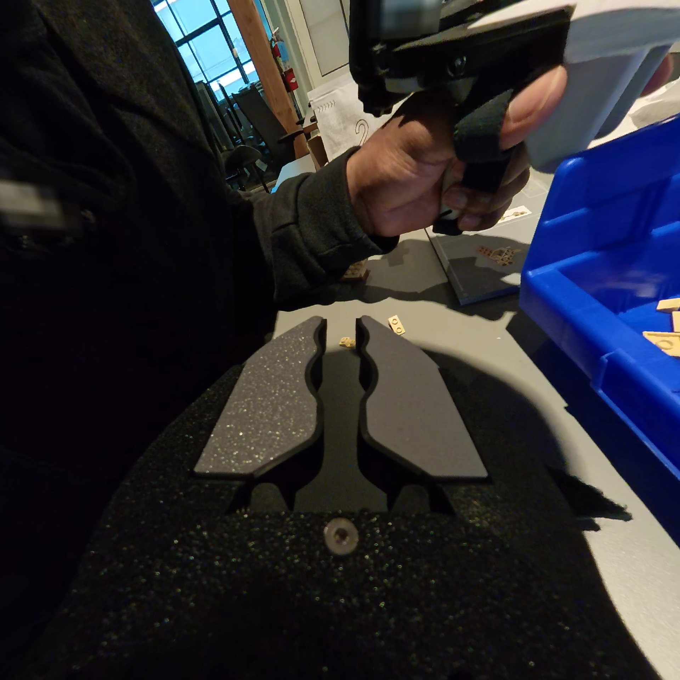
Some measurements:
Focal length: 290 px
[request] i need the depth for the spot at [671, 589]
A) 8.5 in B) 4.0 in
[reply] B
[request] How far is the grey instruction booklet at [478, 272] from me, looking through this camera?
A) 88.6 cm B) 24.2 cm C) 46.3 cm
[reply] B
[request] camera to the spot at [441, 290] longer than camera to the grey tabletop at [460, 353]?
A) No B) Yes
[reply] B
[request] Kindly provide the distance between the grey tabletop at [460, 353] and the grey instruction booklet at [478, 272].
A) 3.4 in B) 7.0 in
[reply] A
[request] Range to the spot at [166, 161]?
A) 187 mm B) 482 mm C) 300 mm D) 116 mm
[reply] A
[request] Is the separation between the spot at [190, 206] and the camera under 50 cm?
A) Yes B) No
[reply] A
